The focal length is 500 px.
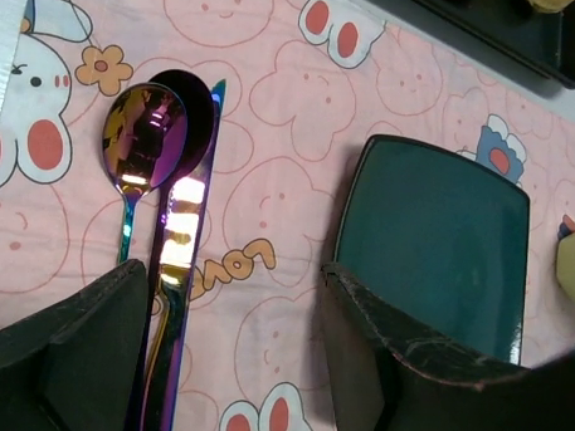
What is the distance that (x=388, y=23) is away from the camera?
0.345 metres

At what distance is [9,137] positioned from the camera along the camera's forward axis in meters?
0.208

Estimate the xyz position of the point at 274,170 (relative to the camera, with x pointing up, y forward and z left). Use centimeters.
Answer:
(2.6, 28.4, 0.8)

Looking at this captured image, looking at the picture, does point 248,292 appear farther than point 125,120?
Yes

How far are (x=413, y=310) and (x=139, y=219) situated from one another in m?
0.187

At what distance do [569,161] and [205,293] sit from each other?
1.244ft

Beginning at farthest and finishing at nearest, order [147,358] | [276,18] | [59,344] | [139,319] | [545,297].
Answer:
[545,297]
[276,18]
[147,358]
[139,319]
[59,344]

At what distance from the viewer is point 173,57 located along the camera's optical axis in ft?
0.834

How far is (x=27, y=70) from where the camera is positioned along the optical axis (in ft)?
0.701

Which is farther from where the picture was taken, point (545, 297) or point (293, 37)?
point (545, 297)

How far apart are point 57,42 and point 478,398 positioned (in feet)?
0.773

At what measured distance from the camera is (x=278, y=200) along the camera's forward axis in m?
0.284

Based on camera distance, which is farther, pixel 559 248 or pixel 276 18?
pixel 559 248

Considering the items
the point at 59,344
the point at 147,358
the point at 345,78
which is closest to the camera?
the point at 59,344

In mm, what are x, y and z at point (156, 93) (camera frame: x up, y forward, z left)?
(54, 216, 58)

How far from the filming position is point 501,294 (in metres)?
0.372

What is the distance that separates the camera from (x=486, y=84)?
0.405 m

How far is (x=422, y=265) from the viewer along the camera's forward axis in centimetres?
33.2

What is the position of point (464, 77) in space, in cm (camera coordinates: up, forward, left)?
(10.6, 39.0, -13.6)

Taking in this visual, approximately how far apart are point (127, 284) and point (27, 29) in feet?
0.515

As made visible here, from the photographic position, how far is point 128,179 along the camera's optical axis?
8.89 inches

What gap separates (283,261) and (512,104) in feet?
0.869

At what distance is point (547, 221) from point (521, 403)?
17.62 inches
